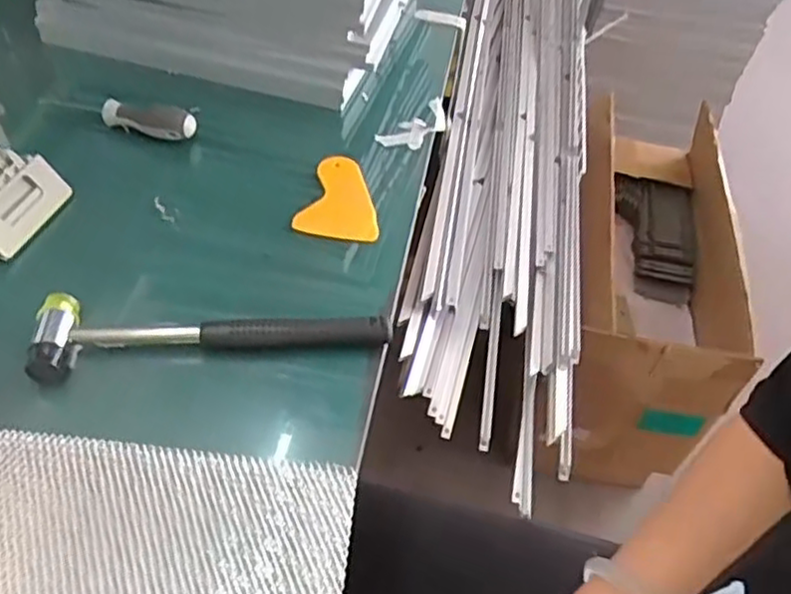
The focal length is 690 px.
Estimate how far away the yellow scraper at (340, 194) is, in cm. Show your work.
Edge pixels: (290, 222), (378, 222)
Real size: about 7.7 cm
Size in pixels = 378 - 290 = 88 px
Depth = focal length * real size / size in pixels = 690 * 7.7 / 88 = 60.4 cm
